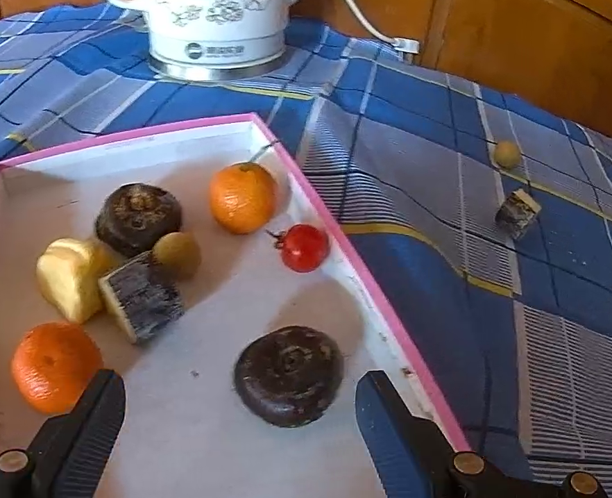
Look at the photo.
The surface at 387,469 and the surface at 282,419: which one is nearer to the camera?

The surface at 387,469 is closer.

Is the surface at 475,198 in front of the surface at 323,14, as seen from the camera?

Yep

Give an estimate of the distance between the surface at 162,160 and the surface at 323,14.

38.0 cm

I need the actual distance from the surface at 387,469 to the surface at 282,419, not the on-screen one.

Best guess: 7.7 cm.

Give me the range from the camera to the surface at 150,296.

I'd estimate 17.2 cm.

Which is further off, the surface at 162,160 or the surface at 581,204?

The surface at 581,204 lies farther out.

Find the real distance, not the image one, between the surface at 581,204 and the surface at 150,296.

Just about 39.6 cm.

